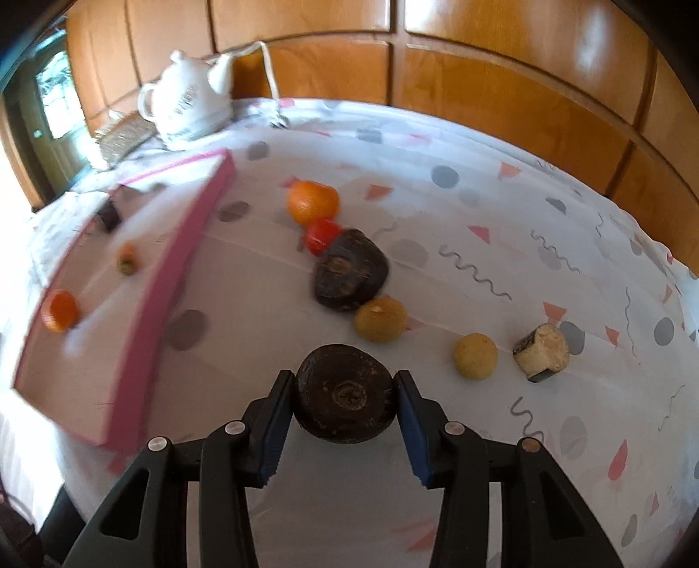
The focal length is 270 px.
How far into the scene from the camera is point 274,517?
0.319 feet

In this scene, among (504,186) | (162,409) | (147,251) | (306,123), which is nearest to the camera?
(162,409)

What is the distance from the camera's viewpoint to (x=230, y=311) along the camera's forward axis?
16.4cm

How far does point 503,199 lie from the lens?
23.4cm

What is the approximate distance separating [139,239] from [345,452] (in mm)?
264

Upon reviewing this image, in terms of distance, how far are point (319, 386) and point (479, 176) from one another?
0.891 feet

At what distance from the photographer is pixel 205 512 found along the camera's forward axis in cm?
4.1

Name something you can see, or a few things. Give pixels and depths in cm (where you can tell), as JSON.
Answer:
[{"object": "dark round fruit", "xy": [345, 398], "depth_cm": 10.0}, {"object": "orange", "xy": [60, 309]}, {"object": "red tomato", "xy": [322, 235], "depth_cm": 17.6}]

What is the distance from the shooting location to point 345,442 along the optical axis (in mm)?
96

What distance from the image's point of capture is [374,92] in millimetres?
325

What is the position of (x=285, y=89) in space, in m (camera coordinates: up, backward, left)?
(0.397, -0.368, 0.107)

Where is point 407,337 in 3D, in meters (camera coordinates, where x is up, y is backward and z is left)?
(-0.019, -0.157, -0.039)

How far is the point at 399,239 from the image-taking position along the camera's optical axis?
0.204 m

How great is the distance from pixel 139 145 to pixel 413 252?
28.09 inches

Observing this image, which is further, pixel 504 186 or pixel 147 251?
pixel 504 186

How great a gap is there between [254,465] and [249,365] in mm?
87

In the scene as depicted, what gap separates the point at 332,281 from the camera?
155mm

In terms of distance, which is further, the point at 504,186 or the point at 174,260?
the point at 504,186
